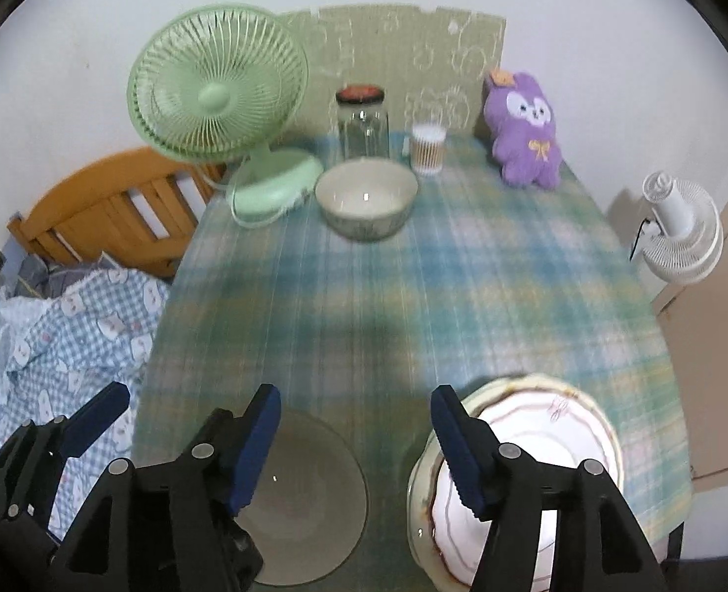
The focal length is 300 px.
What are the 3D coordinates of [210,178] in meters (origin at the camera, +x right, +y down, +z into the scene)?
(-0.318, -0.252, 0.548)

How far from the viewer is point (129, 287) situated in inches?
26.16

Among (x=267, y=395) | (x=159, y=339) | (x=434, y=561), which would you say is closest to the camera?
(x=267, y=395)

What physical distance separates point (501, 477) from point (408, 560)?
8.39 inches

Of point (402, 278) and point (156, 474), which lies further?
point (402, 278)

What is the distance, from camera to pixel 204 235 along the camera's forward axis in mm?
422

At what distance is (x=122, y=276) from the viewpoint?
0.665m

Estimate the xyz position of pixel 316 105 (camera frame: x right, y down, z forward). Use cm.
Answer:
(-8.4, -35.5, 48.1)

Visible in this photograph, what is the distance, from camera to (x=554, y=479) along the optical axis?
0.060 m

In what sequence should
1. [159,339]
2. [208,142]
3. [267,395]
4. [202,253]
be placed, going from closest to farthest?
[267,395] → [208,142] → [159,339] → [202,253]

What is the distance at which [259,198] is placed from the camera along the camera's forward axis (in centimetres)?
43.7

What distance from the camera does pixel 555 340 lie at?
0.291 m

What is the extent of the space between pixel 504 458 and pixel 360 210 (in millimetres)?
357

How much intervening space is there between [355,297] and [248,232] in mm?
200

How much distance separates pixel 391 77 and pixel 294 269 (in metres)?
0.387

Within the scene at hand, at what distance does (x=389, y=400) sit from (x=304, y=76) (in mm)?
368

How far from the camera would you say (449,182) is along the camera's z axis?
45.4cm

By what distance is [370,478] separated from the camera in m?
0.231

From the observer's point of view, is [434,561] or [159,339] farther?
[159,339]

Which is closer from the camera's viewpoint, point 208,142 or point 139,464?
point 139,464

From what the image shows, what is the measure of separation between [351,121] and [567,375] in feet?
1.401

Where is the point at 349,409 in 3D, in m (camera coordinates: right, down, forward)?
(-0.013, 0.105, 0.269)

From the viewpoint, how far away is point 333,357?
30.0cm
